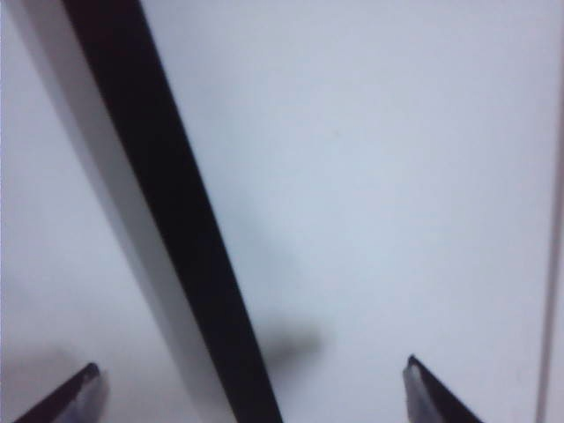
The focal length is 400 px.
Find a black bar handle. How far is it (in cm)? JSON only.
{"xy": [168, 221], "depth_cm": 10.2}
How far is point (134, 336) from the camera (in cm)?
11.9
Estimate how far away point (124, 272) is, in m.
0.112
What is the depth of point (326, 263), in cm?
12.6
